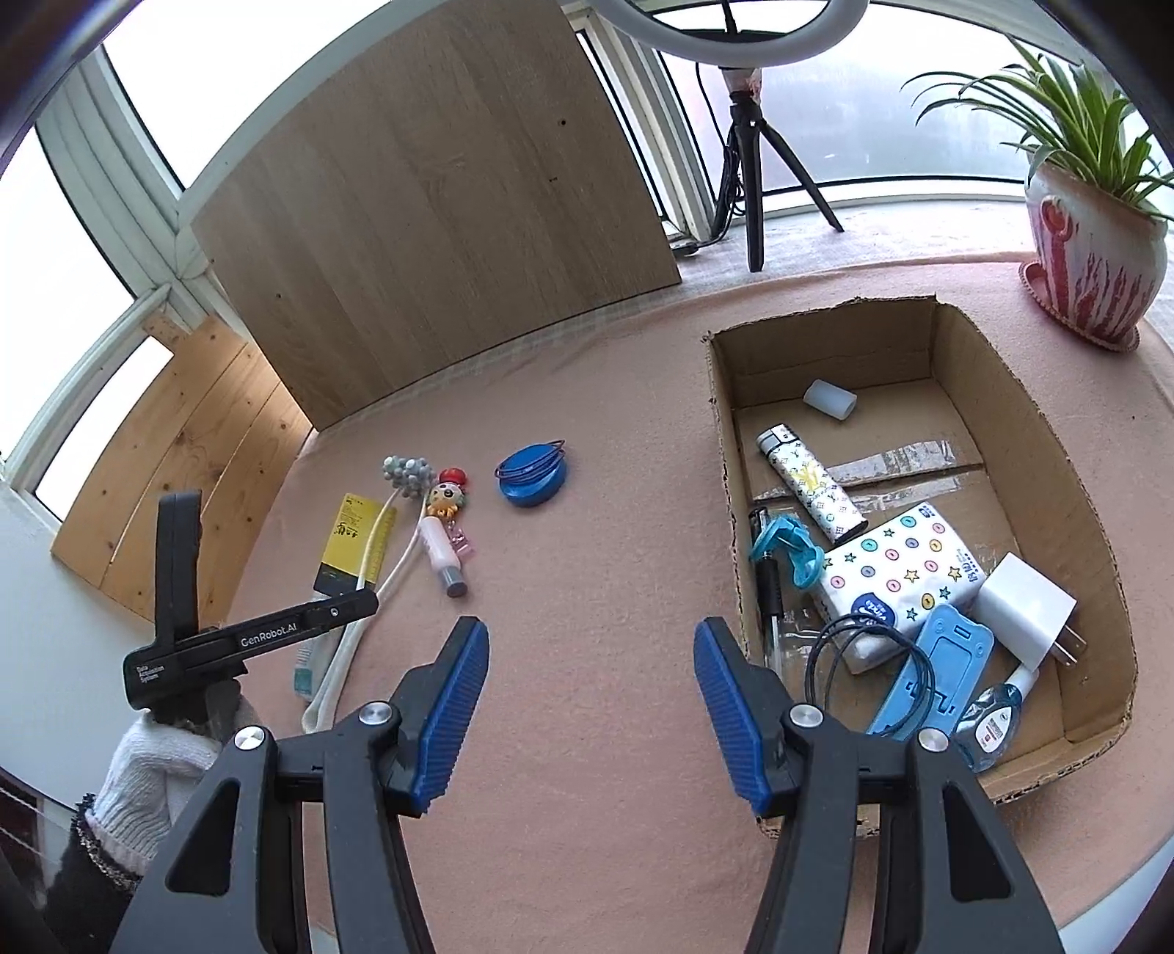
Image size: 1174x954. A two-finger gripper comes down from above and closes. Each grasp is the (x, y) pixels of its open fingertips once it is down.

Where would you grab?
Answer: [[496, 506], [577, 445]]

